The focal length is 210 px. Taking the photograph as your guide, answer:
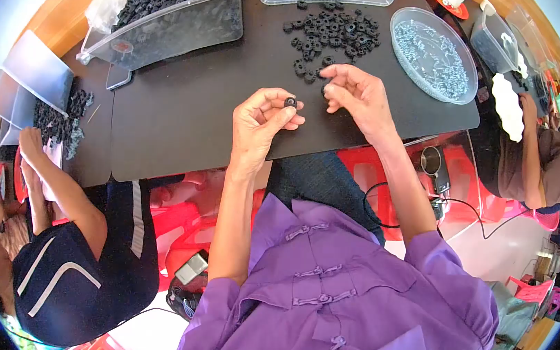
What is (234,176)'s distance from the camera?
0.892 ft

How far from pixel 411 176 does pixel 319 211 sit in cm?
20.7

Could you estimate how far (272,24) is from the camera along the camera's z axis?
33.7cm

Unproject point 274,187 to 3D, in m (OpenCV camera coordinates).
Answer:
(-0.012, 0.029, 0.484)

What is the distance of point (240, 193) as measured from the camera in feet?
0.941

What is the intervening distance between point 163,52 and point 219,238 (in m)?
0.336

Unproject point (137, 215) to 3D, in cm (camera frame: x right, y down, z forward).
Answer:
(-44.2, 13.4, 54.2)

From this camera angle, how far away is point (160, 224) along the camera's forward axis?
865 millimetres

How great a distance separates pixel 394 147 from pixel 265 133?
0.170 metres

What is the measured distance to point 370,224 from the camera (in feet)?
1.418

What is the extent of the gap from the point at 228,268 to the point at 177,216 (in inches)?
30.29

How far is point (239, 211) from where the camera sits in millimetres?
300

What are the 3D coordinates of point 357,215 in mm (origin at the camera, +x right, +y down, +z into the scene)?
(164, 89, 427)

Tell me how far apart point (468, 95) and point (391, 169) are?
28.6cm

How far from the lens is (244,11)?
0.334 m

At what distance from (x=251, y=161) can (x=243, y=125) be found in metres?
0.045

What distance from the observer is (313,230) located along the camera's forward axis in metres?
0.412

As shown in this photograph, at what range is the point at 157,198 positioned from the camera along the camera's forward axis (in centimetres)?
99.8
